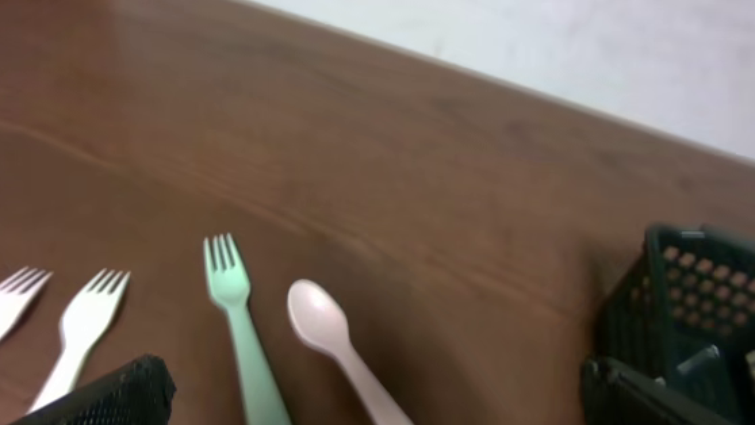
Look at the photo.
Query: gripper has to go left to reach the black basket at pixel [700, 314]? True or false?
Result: False.
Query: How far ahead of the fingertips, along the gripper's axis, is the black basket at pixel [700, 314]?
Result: Around 19.5 cm.
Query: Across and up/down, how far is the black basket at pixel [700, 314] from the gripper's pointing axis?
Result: Right 24.9 cm / down 13.3 cm.
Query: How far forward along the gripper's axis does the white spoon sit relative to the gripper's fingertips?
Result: Around 16.6 cm.
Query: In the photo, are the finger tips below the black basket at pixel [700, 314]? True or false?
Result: True.
